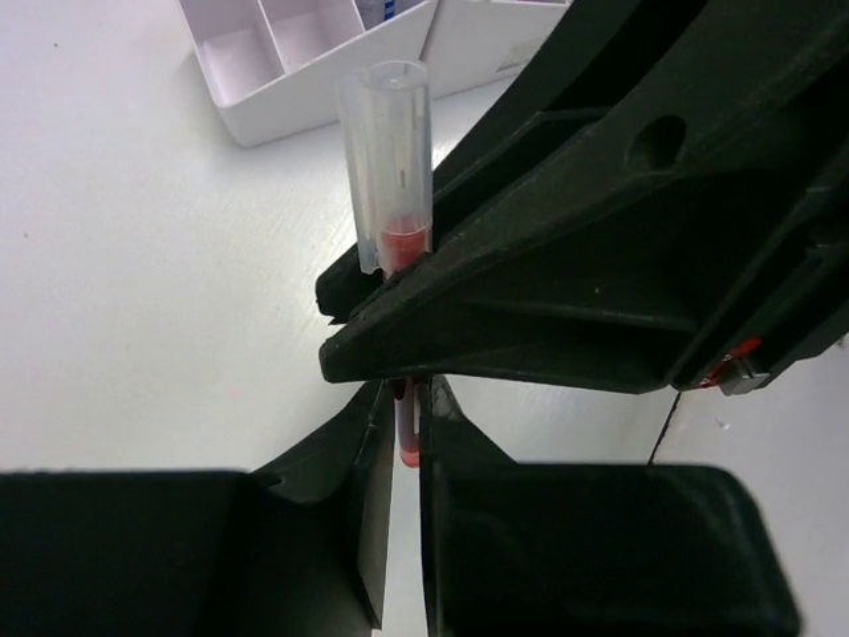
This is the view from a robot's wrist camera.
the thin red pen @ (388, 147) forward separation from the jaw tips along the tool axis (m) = 0.011
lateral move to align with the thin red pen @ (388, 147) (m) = left 0.002
